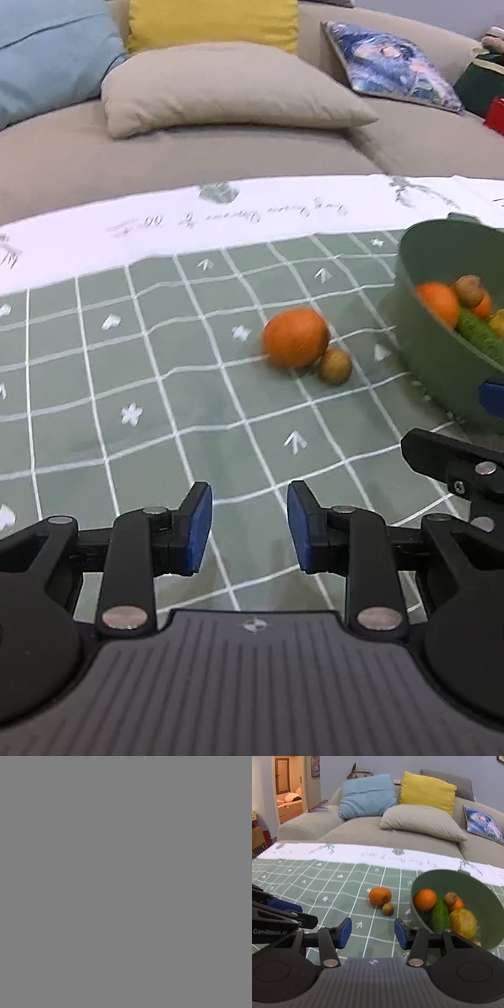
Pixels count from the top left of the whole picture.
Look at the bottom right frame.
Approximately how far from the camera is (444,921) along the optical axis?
0.19m

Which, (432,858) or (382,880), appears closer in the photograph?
(382,880)

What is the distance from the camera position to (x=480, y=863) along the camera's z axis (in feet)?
1.64

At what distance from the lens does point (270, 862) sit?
1.520ft

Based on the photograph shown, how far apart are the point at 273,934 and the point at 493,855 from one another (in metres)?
0.85

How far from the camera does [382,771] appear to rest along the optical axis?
3.522 feet

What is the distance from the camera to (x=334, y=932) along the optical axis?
99 mm

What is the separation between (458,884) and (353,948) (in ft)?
0.82

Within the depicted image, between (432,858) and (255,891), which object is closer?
(255,891)

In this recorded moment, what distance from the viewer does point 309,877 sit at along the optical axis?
1.255 feet

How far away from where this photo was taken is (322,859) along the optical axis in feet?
1.54

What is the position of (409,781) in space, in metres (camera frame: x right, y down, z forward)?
(0.246, -0.771, 0.900)

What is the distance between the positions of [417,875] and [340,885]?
21.3 centimetres

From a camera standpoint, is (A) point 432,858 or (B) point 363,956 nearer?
(B) point 363,956

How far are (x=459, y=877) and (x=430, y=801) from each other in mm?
859

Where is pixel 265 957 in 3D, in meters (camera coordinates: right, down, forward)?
(-0.052, 0.035, 0.046)

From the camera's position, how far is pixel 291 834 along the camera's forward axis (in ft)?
2.23
